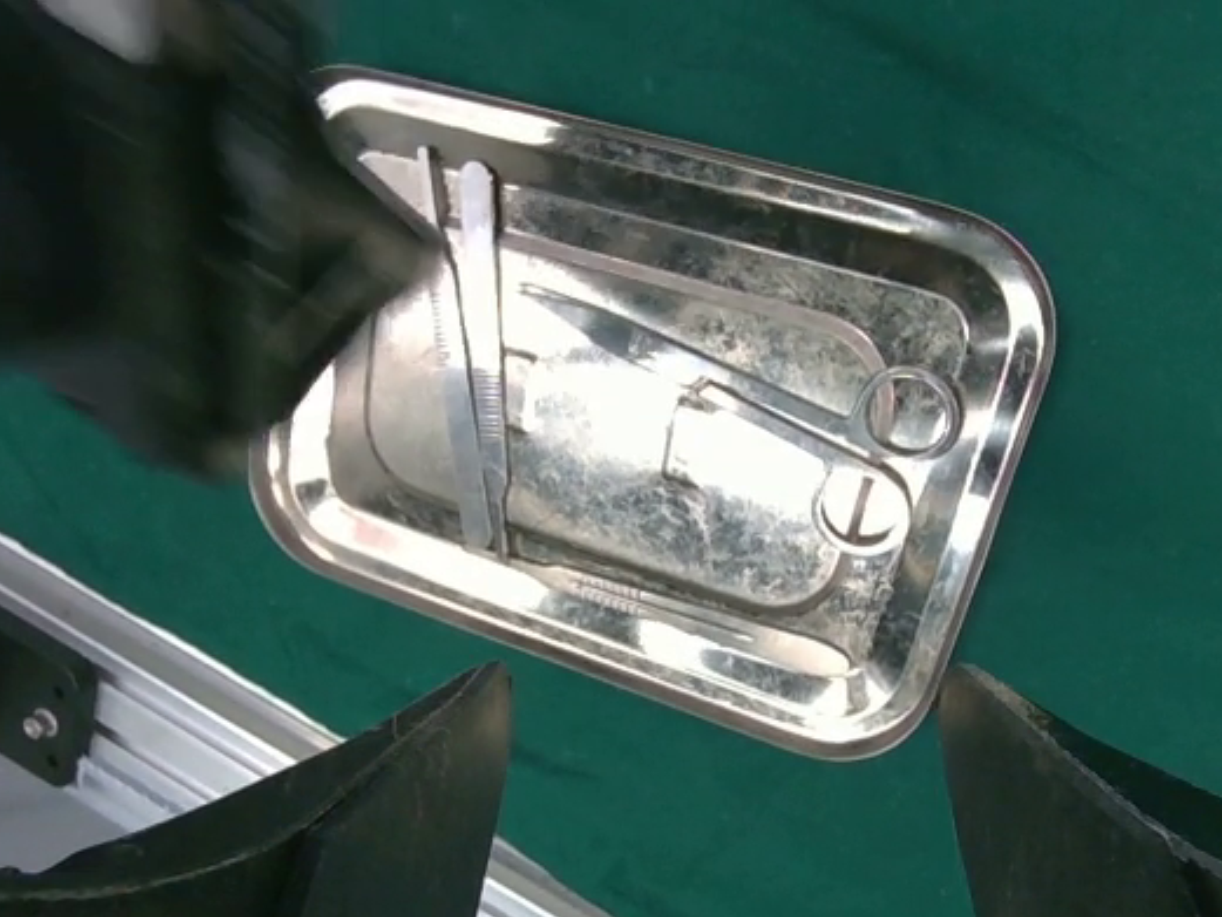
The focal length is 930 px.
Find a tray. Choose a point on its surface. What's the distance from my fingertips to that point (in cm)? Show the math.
Where the fingertips would meet: pixel (723, 686), depth ~ 14.9 cm
Tray: pixel (998, 395), depth ~ 24.9 cm
Forward = object depth - fingertip depth = 24.9 - 14.9 = 10.0 cm
Right of the fingertips ~ 7.3 cm
Down from the fingertips ~ -6.7 cm
Total distance = sqrt(forward**2 + right**2 + down**2) = sqrt(10.0**2 + 7.3**2 + (-6.7)**2) = 14.1 cm
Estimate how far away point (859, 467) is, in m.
0.268
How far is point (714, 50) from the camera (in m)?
0.245
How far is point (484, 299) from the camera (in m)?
0.287
